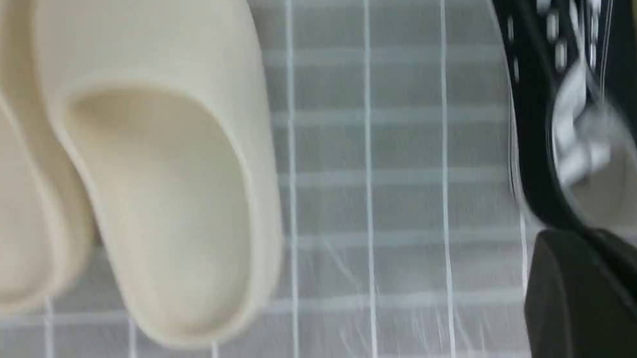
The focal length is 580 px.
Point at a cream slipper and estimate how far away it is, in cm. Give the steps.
Position in the image: (148, 43)
Opposite edges: (62, 143), (267, 101)
Size in pixels = √((267 − 62)² + (143 − 101)²) = 209 px
Real size ≈ 10.4 cm
Distance from the camera = focal length × real size ÷ size in pixels = 580 × 10.4 ÷ 209 = 28.9 cm
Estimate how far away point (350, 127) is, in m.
0.343
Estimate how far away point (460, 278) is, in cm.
34.6
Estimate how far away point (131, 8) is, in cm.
26.4
